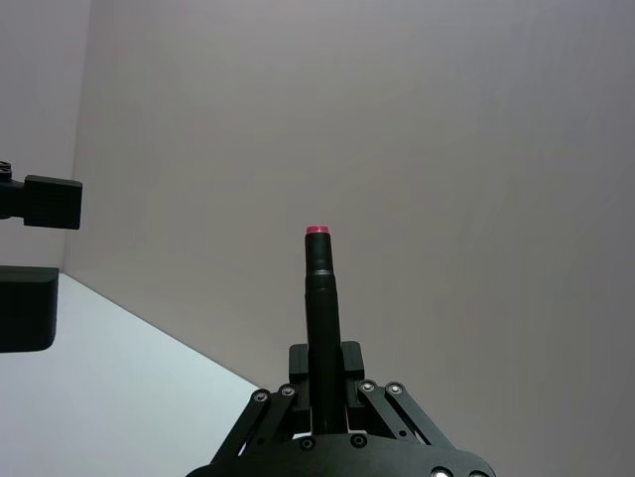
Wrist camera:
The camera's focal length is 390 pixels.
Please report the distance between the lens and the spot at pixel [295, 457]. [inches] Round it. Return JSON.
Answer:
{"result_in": 4}
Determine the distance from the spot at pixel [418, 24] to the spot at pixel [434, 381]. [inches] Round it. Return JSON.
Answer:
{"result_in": 15}
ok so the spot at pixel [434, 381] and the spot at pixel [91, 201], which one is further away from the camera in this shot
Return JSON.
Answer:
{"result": "spot at pixel [91, 201]"}
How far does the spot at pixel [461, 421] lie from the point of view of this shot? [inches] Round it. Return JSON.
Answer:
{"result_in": 16}
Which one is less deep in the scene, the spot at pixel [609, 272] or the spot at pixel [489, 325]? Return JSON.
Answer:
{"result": "spot at pixel [609, 272]"}
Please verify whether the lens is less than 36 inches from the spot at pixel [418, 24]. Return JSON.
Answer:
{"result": true}
